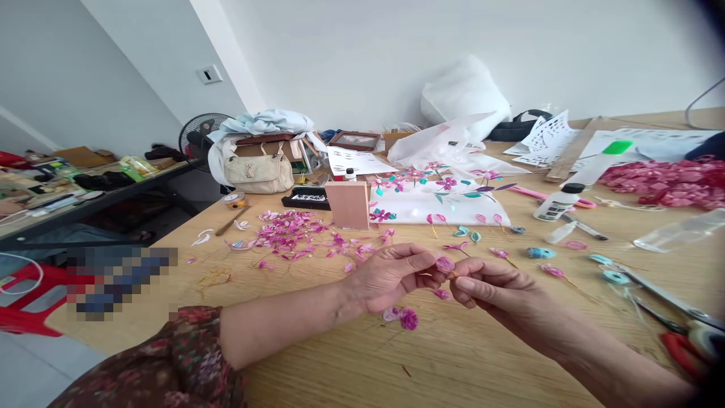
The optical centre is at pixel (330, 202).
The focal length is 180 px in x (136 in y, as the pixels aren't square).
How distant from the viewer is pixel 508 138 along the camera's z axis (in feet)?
2.418

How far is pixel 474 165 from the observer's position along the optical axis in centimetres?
55.8

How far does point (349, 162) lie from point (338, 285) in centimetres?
57.3

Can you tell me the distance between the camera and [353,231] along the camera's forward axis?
1.299 feet

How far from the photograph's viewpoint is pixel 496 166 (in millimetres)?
535

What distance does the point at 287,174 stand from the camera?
61.9 centimetres

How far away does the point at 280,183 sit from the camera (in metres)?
0.608

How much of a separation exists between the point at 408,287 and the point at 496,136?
3.172 ft

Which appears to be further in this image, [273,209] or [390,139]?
[390,139]

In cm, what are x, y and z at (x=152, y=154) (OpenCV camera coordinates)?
(-131.8, -47.5, 131.1)

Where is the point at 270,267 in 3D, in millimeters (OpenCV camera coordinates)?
(-120, 166, 348)

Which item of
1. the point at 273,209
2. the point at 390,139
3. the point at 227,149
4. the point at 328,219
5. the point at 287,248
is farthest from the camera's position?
the point at 390,139

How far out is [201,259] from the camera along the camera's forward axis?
0.401 meters

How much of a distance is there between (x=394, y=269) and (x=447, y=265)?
50 mm

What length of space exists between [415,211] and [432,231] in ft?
0.217

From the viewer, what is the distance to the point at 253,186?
0.620m

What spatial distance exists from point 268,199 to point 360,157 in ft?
1.402

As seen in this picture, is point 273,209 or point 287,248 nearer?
point 287,248

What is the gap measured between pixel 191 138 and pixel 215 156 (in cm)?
46.6

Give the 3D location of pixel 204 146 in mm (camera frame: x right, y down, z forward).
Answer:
(-696, -415, 978)

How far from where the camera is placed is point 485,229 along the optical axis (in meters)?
0.341

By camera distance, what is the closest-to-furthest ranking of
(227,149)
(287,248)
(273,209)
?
(287,248) < (273,209) < (227,149)
